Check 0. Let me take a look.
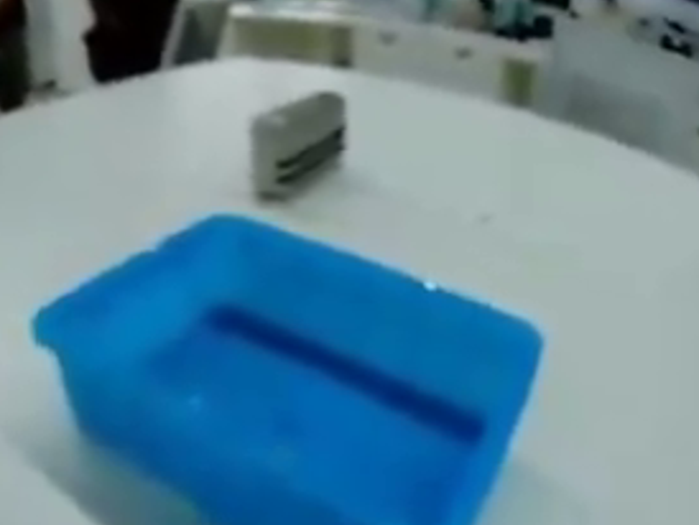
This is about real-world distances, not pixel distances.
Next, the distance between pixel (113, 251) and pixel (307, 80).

67.7 centimeters

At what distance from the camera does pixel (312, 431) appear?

21.9 centimeters

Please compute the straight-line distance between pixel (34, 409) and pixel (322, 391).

13.2 centimeters

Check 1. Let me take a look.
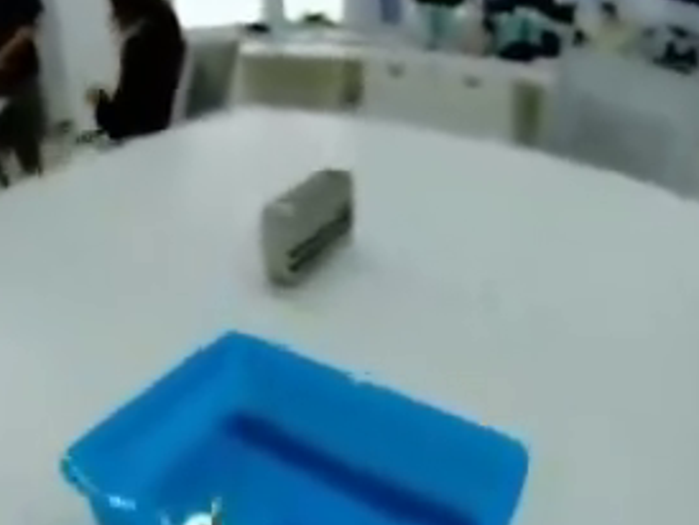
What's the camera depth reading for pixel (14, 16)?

183.8 centimeters

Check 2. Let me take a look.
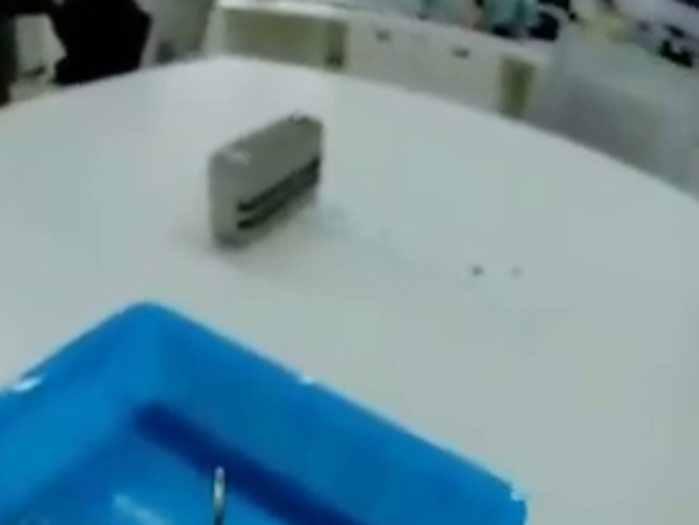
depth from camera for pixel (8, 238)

34.2 centimeters

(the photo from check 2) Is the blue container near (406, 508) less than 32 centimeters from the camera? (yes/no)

Yes

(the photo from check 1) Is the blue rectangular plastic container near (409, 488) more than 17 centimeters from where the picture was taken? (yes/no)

Yes

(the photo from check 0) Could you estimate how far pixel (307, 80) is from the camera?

92.7 centimeters

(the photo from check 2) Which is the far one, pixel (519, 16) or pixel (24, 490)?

Pixel (519, 16)

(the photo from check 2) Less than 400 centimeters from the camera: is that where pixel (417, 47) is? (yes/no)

Yes

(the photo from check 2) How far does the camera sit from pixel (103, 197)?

41.8 centimeters

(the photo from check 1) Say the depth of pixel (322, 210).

45.4 centimeters

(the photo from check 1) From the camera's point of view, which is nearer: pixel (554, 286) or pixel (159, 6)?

Pixel (554, 286)

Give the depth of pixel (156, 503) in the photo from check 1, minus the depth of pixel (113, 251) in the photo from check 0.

-10.2 centimeters

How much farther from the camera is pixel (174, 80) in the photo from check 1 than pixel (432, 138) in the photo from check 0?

102.0 centimeters

